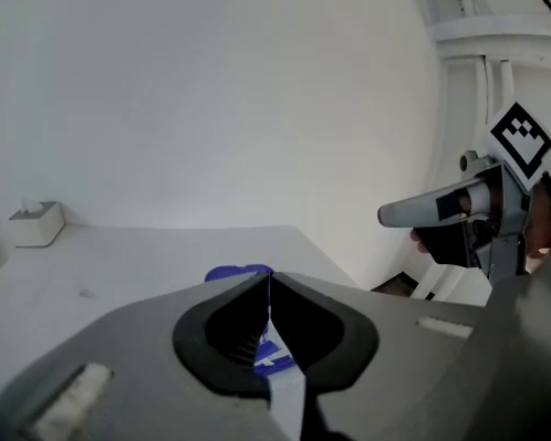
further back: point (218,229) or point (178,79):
Point (218,229).
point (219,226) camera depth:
47.7 centimetres.
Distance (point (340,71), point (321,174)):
35.6 centimetres.
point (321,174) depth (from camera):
54.1 centimetres.
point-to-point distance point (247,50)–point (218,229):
49.6 centimetres.
